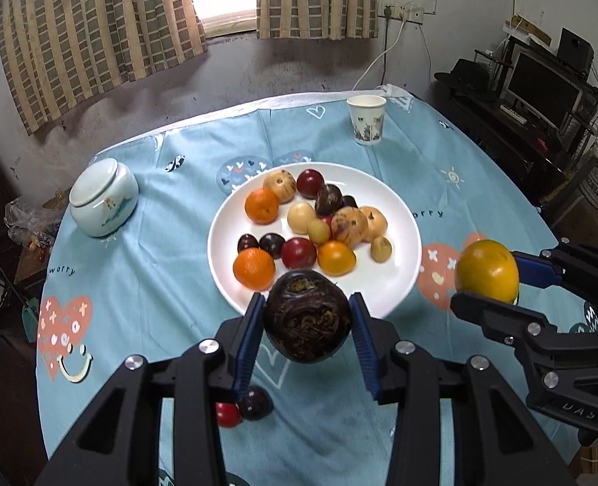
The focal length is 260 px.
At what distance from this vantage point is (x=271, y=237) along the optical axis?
297 mm

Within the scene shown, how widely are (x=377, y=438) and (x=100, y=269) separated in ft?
1.38

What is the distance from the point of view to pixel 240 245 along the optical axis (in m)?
0.29

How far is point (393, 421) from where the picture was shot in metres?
0.20

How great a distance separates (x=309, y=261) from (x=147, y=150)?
0.45 m

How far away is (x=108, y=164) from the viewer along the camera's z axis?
32.3 cm

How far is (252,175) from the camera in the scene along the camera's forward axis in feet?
1.33

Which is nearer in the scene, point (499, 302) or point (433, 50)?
point (499, 302)

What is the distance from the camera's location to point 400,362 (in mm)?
73

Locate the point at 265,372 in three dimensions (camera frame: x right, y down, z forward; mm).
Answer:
(-35, 132, 235)

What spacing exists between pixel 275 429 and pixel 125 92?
3.757ft

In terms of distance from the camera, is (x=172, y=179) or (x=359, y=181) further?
(x=172, y=179)

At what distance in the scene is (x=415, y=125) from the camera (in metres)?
0.47

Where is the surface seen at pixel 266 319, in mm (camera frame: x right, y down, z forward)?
(-15, 34, 111)

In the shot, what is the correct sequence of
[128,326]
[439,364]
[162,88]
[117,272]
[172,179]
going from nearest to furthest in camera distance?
[439,364]
[128,326]
[117,272]
[172,179]
[162,88]

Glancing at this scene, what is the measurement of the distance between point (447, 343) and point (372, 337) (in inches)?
8.77

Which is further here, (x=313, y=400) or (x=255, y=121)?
(x=255, y=121)

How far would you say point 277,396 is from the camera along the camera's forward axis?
0.22 metres

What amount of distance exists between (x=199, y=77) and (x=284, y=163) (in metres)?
0.73

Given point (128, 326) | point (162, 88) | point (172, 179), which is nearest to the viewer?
point (128, 326)

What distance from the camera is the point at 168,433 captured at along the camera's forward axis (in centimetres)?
18.9

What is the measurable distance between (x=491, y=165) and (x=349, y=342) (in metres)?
0.45

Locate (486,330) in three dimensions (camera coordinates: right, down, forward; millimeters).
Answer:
(87, 42, 91)
